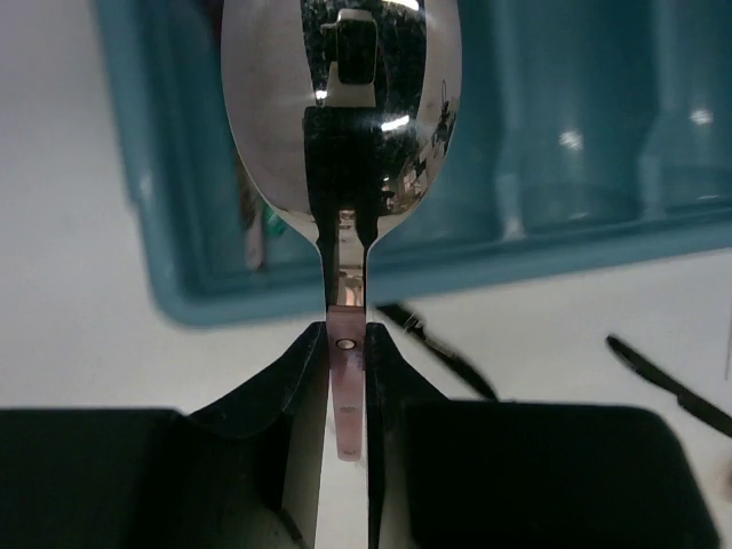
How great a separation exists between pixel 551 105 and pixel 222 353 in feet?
1.15

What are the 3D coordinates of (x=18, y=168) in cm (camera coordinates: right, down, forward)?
(-27.7, -9.1, 35.7)

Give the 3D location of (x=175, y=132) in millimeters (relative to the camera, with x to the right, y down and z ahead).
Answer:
(-142, -114, 340)

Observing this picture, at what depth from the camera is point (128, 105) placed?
0.29 m

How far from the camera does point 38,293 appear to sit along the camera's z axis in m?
0.36

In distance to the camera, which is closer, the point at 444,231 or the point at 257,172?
the point at 257,172

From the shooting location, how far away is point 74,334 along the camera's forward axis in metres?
0.37

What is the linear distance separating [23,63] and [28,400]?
0.27 m

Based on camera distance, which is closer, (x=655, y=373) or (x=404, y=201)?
(x=404, y=201)

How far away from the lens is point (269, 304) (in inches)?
12.19

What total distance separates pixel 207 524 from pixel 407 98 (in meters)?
0.08

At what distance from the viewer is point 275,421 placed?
6.8 centimetres

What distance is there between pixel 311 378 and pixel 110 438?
0.07 m

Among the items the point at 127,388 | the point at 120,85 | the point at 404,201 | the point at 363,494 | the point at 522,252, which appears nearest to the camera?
the point at 404,201

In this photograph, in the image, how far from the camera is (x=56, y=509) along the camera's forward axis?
29 mm

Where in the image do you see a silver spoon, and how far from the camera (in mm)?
(344, 103), 93 mm

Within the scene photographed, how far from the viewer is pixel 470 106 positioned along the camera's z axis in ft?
1.22

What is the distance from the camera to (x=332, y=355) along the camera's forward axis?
0.432ft
